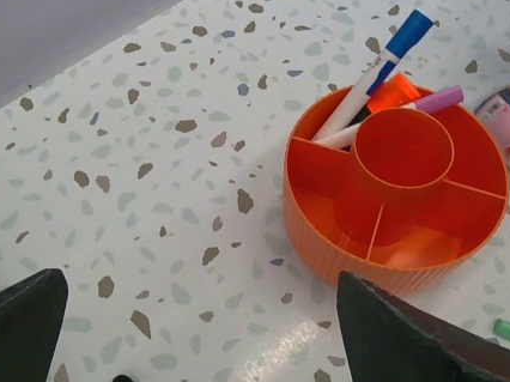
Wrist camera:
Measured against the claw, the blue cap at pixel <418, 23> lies right.
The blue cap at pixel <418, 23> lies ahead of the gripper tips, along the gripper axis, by 0.219 meters.
